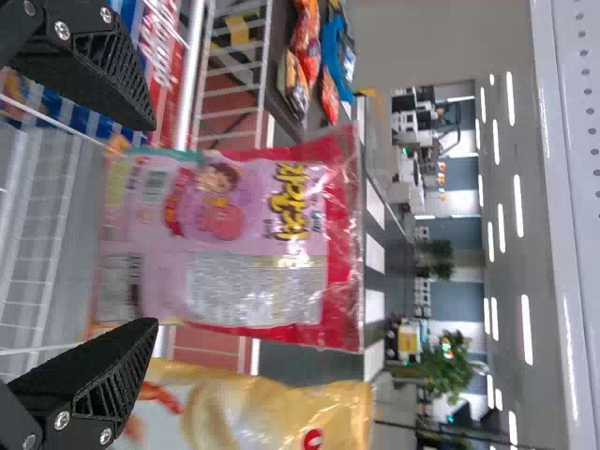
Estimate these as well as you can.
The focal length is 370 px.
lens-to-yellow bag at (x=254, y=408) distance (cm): 24.9
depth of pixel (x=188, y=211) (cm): 27.0
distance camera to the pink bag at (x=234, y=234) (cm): 26.6
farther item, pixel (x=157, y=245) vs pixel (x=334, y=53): pixel (x=334, y=53)
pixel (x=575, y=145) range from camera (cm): 26.8
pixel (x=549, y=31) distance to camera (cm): 29.1
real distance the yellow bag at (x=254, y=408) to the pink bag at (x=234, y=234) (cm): 12.0
